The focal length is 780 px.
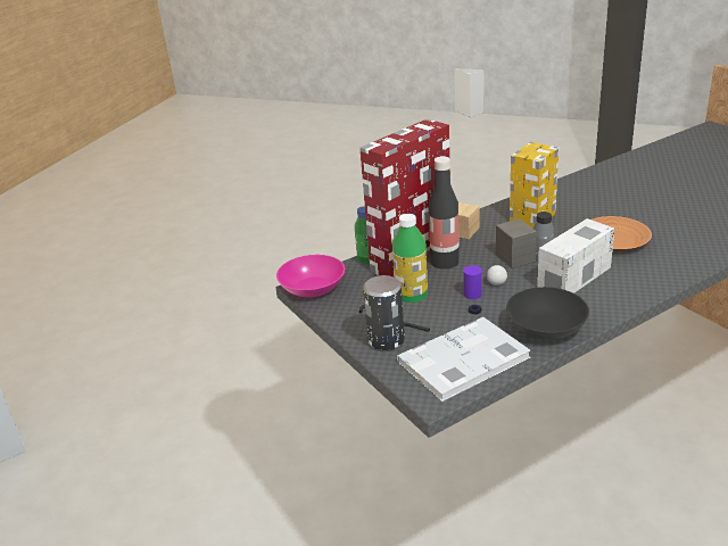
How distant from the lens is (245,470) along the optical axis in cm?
203.5

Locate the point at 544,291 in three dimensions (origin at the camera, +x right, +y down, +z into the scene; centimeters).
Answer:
(33.6, 3.5, 143.9)

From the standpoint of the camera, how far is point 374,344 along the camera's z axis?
137.3 cm

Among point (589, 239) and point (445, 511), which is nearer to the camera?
point (589, 239)

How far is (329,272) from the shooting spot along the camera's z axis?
5.245 ft

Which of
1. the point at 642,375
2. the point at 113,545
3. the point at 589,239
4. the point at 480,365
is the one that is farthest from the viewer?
the point at 642,375

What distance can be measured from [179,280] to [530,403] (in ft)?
4.61

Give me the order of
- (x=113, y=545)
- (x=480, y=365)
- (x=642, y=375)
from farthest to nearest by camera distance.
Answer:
1. (x=642, y=375)
2. (x=113, y=545)
3. (x=480, y=365)

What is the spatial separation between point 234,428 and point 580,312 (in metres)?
1.15

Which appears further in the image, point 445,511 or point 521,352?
point 445,511

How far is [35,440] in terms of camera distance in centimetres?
220.1

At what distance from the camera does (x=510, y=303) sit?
1408 mm

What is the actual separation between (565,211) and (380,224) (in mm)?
506

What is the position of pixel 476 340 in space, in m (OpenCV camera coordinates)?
(0.196, 0.119, 1.355)

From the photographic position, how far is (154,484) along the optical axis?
6.629 ft

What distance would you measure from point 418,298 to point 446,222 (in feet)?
0.55

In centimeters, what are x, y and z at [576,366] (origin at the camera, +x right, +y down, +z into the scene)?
(62.9, 27.8, 228.4)

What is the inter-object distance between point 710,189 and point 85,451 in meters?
1.75

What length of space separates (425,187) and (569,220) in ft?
1.28

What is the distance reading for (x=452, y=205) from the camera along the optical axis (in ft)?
5.03

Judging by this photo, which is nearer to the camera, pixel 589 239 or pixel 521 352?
pixel 521 352

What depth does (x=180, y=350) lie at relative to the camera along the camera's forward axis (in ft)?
8.25

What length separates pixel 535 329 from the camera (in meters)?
1.39
